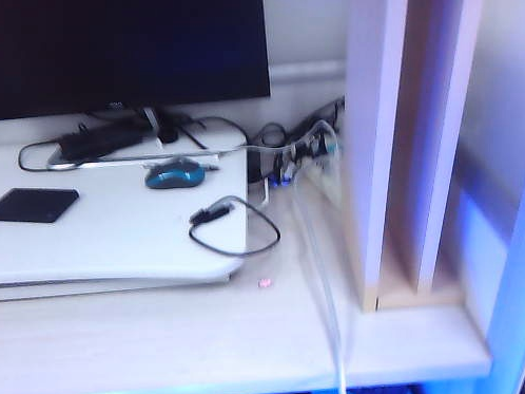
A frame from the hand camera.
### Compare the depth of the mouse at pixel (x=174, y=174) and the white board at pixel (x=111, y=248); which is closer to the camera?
The white board.

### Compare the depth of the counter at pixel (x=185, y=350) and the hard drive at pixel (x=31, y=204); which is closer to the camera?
The counter.

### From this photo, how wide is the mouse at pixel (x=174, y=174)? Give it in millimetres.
About 49 mm.

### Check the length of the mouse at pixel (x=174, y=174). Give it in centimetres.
About 8.9 cm.

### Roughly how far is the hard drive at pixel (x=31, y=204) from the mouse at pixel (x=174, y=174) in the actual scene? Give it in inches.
About 8.9 in.

